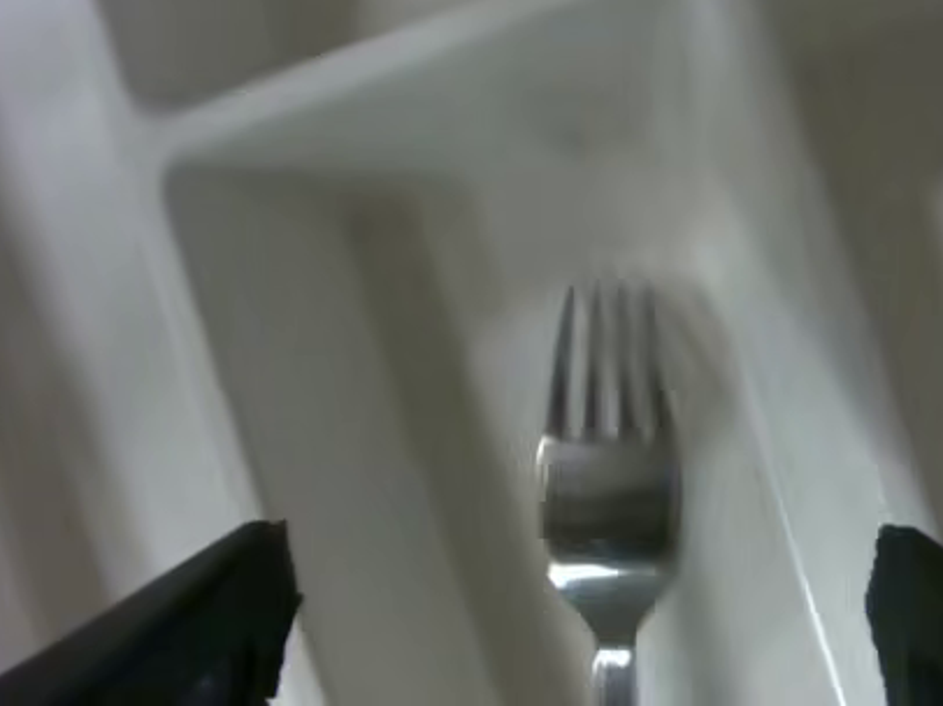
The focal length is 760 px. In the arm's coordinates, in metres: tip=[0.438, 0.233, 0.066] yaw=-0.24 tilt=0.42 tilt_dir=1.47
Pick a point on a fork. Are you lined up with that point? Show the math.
Fork: at (605, 479)
Going straight down, the gripper lands at: (591, 460)
Error right in the image ≈ 0.003 m
Error up in the image ≈ -0.003 m
Image right, in the arm's axes = (cos(yaw), sin(yaw)) = (cos(-0.24), sin(-0.24)) = (0.971, -0.238)
Image up, in the arm's axes = (-sin(yaw), cos(yaw)) = (0.238, 0.971)
Move = error right · image right + error up · image up = 0.003 · (0.971, -0.238) + (-0.003) · (0.238, 0.971) = (0.002, -0.004) m
Target = tip + move = (0.438, 0.233) + (0.002, -0.004) = (0.440, 0.229) m
Length of the move = √(0.002² + (-0.004)²) = 0.004 m
Lined up (within 0.02 m)? 0.004 < 0.02, so yes
